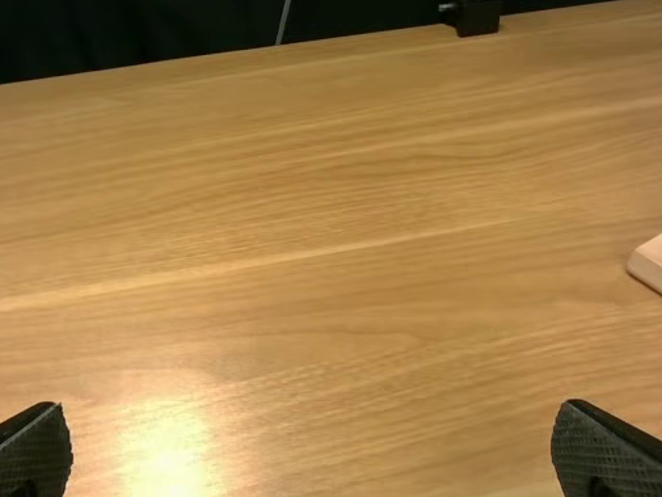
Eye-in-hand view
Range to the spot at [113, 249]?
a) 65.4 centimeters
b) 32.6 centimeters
b) 32.6 centimeters
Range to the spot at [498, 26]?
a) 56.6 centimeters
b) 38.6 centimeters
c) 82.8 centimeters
a) 56.6 centimeters
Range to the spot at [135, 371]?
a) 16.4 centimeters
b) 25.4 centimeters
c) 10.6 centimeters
b) 25.4 centimeters
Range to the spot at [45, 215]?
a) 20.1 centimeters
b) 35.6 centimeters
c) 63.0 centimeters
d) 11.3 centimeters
b) 35.6 centimeters
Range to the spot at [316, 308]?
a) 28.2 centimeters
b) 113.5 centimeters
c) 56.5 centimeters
a) 28.2 centimeters
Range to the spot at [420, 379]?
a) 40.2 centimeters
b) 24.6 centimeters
b) 24.6 centimeters
